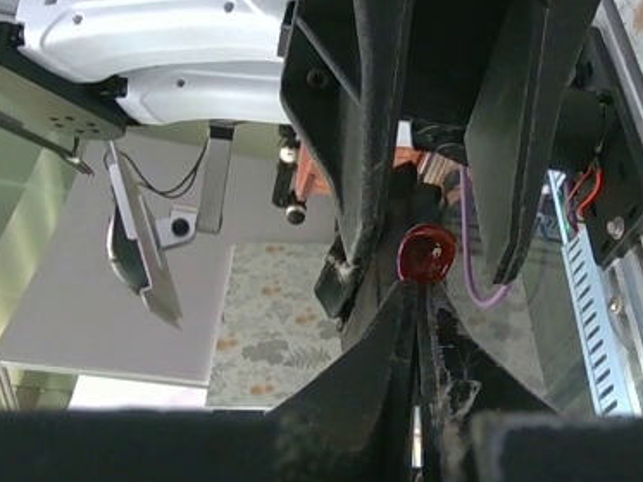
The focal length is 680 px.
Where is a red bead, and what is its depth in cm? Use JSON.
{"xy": [426, 253], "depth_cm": 15.0}
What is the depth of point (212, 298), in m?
2.38
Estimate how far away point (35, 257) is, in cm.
371.5
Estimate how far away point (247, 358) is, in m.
2.27
